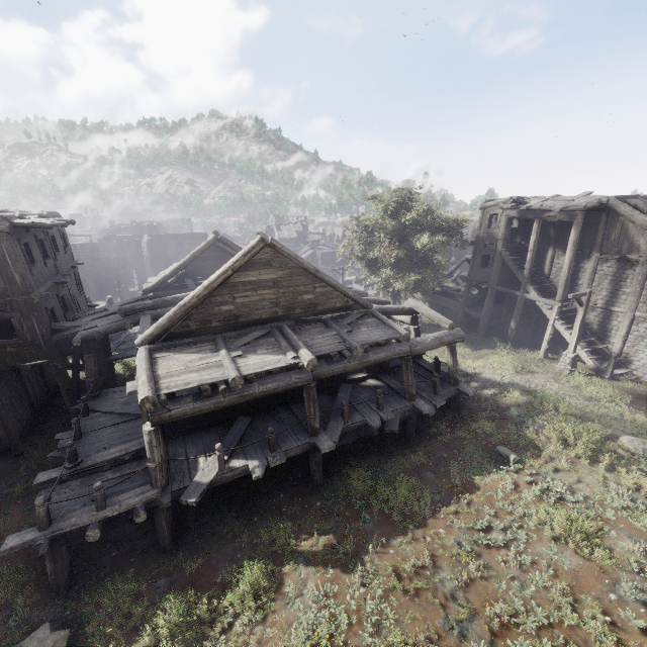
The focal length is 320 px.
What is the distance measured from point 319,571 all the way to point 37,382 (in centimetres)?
1740

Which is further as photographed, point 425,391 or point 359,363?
point 425,391

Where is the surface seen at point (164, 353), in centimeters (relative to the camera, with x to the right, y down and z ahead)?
(-486, 91, 987)

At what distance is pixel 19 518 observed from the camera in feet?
33.0

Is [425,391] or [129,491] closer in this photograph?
[129,491]

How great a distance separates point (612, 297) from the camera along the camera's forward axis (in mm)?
18797

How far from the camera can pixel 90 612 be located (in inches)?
293

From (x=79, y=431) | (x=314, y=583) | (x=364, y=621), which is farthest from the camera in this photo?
(x=79, y=431)

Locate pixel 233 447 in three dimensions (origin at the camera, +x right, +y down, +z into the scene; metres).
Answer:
(-2.79, 3.83, 9.99)

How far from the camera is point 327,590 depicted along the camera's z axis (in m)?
7.48

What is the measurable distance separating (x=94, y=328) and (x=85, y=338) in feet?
1.69

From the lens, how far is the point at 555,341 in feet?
72.2

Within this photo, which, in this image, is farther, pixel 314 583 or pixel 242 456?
pixel 242 456

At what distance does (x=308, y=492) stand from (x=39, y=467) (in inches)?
411

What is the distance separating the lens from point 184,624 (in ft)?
23.1

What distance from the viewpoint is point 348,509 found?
9.78 metres

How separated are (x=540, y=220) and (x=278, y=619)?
23.1m

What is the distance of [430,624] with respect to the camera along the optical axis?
6.56m

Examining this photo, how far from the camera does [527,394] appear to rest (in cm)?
1399

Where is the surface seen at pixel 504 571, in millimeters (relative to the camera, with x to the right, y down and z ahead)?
(4133, 5652, 7367)

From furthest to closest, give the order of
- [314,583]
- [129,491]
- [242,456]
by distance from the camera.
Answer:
[242,456]
[129,491]
[314,583]

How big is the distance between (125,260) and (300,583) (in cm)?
4603

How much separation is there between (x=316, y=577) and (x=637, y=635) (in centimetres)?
624
